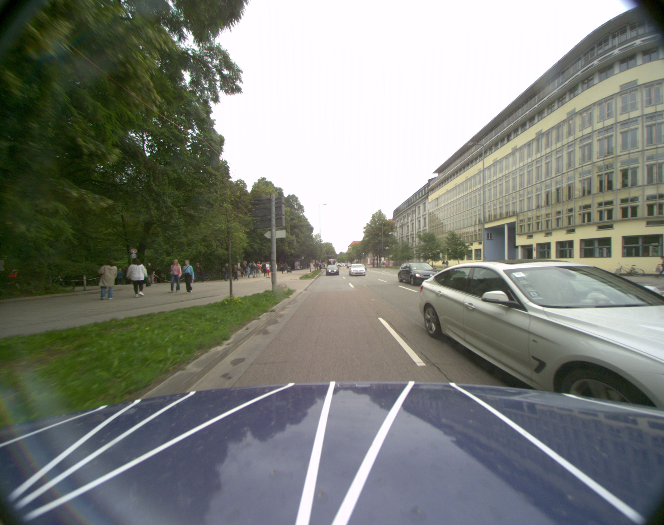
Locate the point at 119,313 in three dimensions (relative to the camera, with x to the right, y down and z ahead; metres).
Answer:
(-6.83, 1.56, 7.45)

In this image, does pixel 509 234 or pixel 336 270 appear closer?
pixel 336 270

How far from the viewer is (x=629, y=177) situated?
20784 millimetres

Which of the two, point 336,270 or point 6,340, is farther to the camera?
point 336,270

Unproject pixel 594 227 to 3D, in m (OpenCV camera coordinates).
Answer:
(25.55, -3.65, 22.78)

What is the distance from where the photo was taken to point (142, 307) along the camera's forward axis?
8585mm

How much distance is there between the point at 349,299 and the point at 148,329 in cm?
716

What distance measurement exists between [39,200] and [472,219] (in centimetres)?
4971

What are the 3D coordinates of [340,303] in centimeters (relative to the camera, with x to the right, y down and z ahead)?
(28, 160, 970)

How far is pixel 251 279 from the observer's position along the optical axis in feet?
78.5

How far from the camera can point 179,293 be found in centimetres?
1271

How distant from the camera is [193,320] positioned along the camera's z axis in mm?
6139

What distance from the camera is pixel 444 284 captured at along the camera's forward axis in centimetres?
501

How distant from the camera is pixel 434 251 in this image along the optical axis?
39.3m

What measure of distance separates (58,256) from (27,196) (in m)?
12.2

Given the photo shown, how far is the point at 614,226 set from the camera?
70.7ft

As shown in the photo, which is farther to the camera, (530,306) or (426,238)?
(426,238)

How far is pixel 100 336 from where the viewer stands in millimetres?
4828

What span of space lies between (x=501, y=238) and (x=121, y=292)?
47.6 meters

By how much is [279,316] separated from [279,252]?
156 feet

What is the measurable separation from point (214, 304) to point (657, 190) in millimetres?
34708

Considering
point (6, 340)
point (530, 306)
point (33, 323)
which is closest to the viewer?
point (530, 306)

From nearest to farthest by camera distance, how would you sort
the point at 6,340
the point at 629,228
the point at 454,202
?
the point at 6,340, the point at 629,228, the point at 454,202
